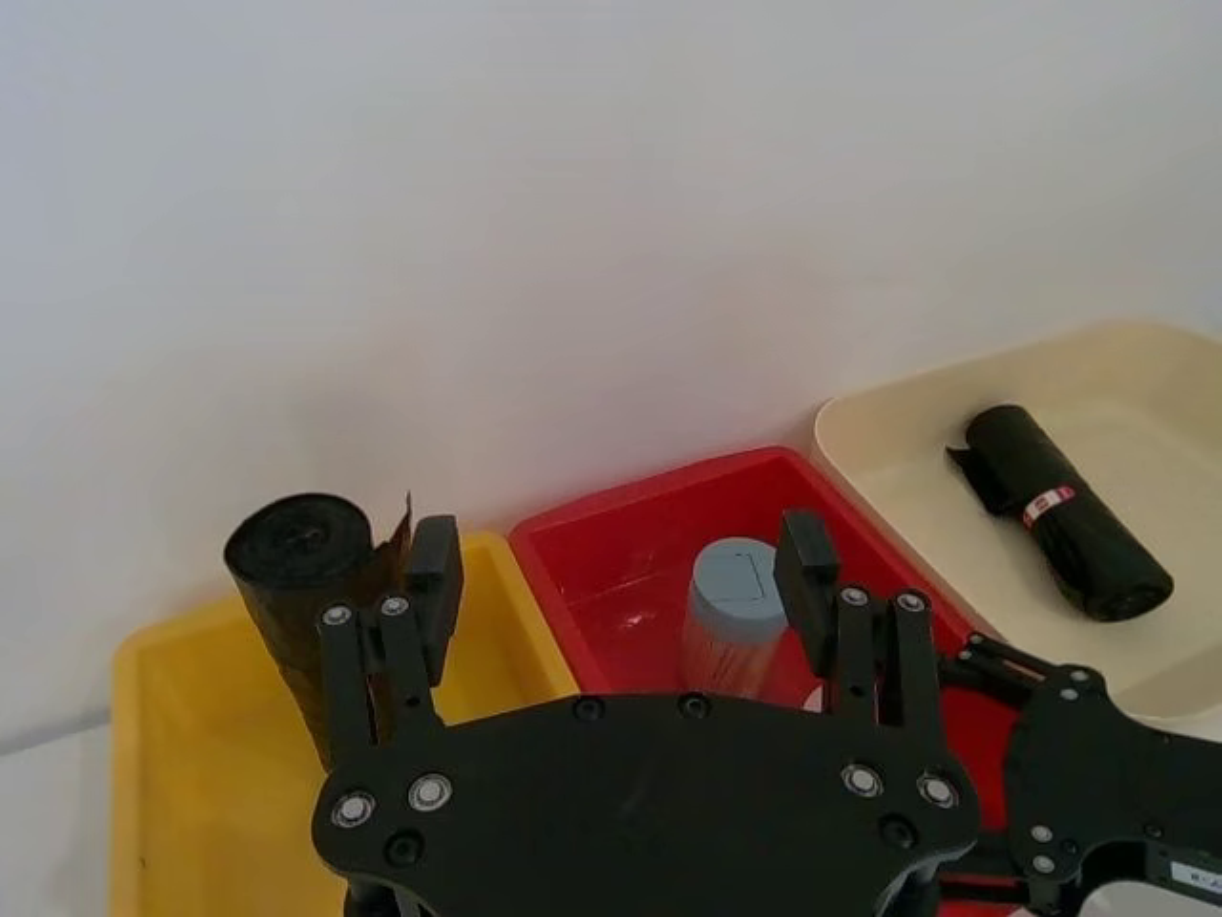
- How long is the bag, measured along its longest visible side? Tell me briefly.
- Approximately 17.6 centimetres.
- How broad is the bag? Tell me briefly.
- Somewhere near 4.9 centimetres.
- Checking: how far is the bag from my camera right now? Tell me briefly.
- Roughly 48.6 centimetres from the viewpoint.
